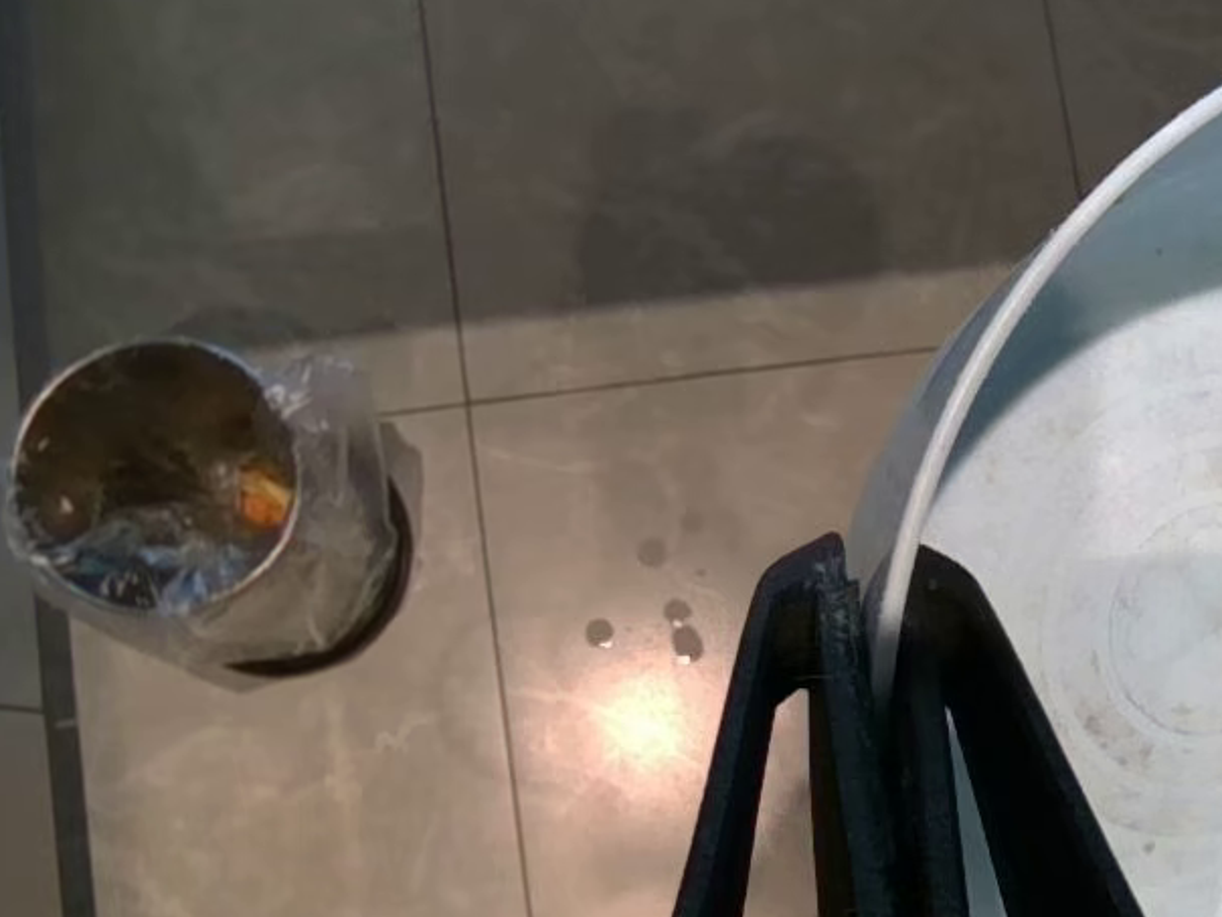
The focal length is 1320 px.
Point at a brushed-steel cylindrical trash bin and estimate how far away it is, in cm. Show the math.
Location: (207, 519)
Edge pixels: (186, 663), (231, 355)
Size in pixels = sqrt((231 - 186)^2 + (663 - 355)^2) = 311 px
True size ≈ 21.7 cm
Distance from the camera = focal length * true size / size in pixels = 1320 * 21.7 / 311 = 92.1 cm
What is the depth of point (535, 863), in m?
1.153
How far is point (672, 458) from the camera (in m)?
1.193
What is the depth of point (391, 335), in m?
1.183
